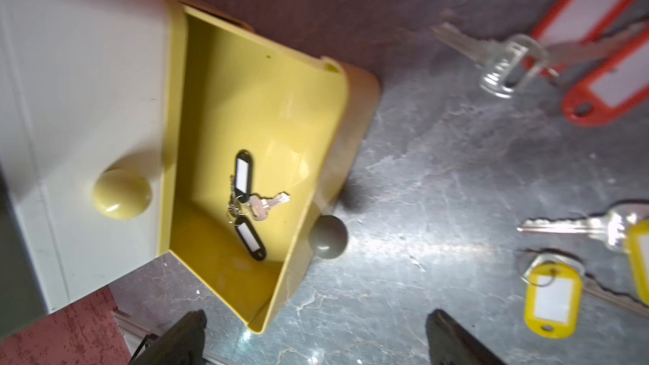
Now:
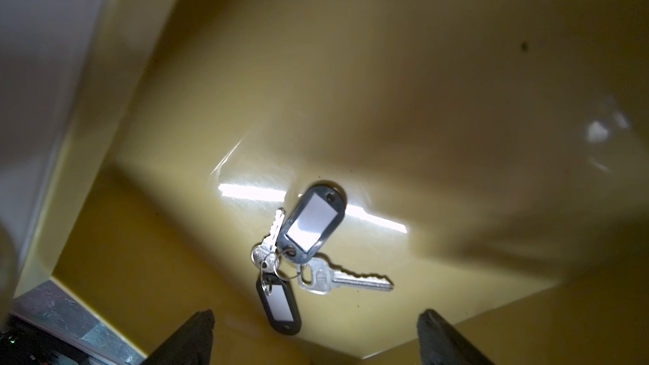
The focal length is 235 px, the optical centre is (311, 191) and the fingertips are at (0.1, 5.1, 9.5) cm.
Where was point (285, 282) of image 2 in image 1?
[246, 220]
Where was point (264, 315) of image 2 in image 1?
[246, 250]
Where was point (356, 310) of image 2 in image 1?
[285, 225]
